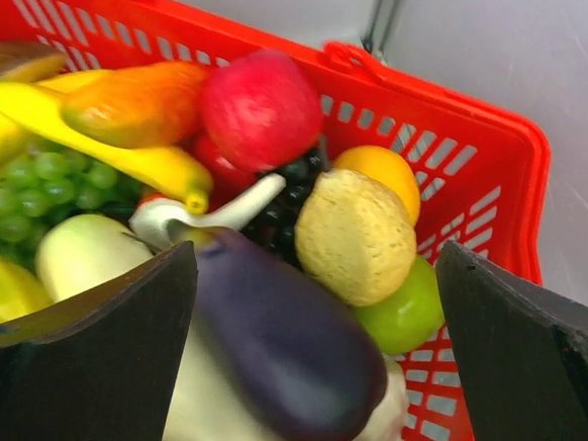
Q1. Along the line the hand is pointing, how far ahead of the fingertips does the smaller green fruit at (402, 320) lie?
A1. about 34 millimetres

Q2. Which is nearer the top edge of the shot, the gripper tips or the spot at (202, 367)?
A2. the gripper tips

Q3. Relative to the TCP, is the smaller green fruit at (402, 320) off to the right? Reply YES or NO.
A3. YES

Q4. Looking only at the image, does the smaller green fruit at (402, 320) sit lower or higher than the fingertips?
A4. lower

